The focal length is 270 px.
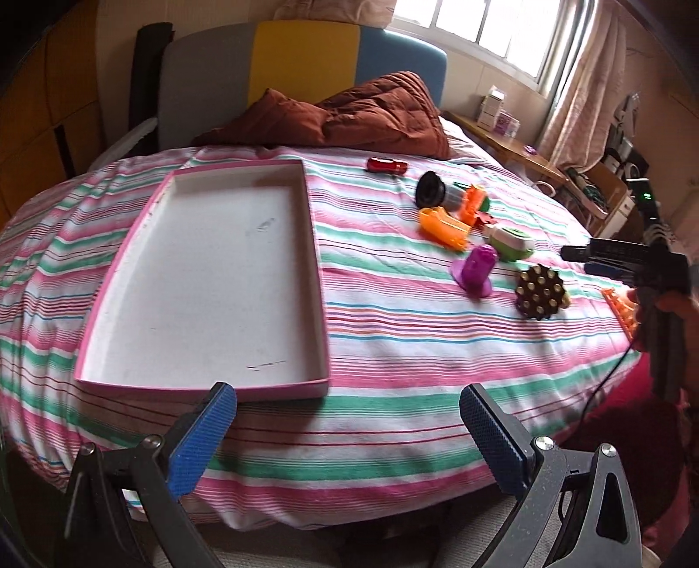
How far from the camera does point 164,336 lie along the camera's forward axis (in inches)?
6.81

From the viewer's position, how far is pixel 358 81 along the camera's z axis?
0.720 m

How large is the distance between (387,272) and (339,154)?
0.292m

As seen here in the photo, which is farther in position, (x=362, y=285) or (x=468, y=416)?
(x=362, y=285)

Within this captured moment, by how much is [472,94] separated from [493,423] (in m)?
1.615

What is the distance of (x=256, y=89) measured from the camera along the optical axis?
2.223ft

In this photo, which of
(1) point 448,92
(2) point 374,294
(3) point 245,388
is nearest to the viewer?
(3) point 245,388

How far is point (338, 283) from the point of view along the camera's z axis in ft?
0.762

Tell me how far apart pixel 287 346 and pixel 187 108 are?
41.03 inches

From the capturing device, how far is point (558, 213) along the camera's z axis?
0.529 metres

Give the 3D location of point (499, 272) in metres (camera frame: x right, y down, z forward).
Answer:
(0.194, -0.042, 0.301)

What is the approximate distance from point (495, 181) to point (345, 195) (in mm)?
428

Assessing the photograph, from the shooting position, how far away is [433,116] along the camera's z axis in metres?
0.503

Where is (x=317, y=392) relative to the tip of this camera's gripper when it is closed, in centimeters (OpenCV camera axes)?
(-1.8, 1.8, 2.6)

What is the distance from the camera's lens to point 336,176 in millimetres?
368

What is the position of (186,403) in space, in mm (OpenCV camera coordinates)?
(-107, 65, 147)

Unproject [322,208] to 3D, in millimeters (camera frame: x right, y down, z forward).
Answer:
(-29, -111, 296)

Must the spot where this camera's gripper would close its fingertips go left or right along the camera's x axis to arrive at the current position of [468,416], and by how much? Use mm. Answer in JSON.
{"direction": "right", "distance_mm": 52}

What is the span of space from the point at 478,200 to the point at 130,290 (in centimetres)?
44.7

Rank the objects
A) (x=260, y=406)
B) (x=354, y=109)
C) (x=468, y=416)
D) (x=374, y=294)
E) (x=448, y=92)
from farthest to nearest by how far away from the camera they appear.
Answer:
(x=448, y=92), (x=354, y=109), (x=374, y=294), (x=260, y=406), (x=468, y=416)

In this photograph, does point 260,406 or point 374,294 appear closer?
point 260,406

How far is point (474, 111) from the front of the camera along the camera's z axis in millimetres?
1067

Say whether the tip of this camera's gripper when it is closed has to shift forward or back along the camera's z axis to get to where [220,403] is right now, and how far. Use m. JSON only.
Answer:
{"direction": "back", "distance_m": 0.037}

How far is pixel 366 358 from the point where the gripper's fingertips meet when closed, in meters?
0.063

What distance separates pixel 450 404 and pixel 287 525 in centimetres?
14.8

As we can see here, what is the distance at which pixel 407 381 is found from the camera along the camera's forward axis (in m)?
0.184
